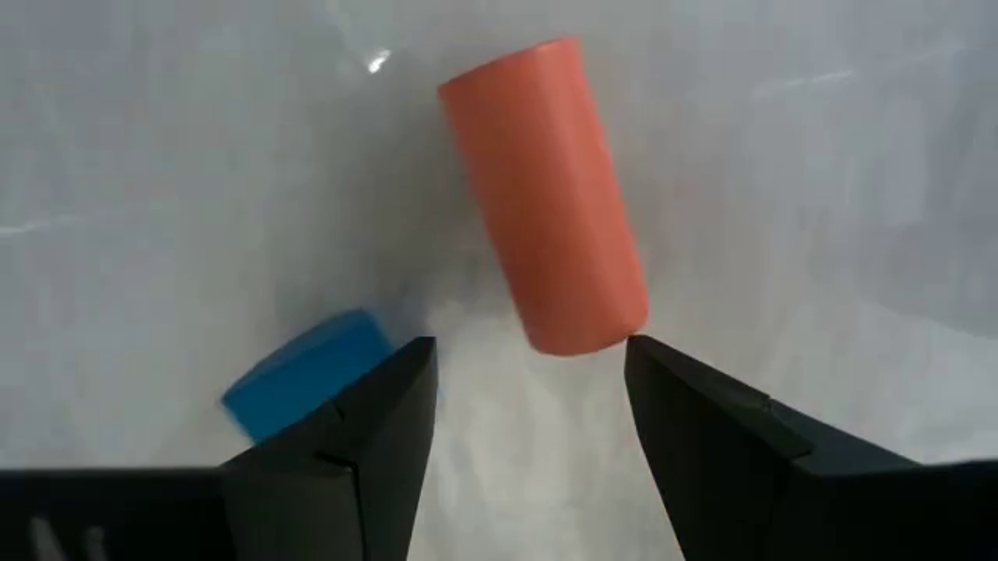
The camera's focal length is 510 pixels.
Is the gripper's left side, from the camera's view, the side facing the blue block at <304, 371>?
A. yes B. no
A
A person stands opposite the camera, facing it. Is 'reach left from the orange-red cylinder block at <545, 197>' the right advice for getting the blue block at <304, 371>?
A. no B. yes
A
